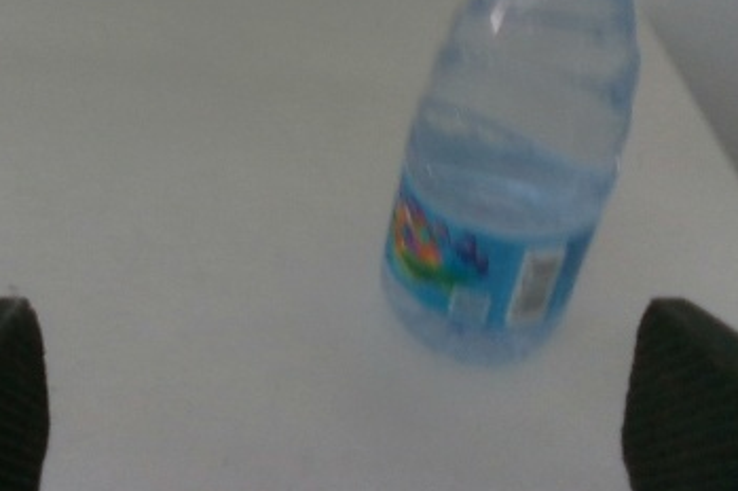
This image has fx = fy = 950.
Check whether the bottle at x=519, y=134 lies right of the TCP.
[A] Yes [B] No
[A]
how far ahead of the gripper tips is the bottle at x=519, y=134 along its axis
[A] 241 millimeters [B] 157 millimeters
[B]
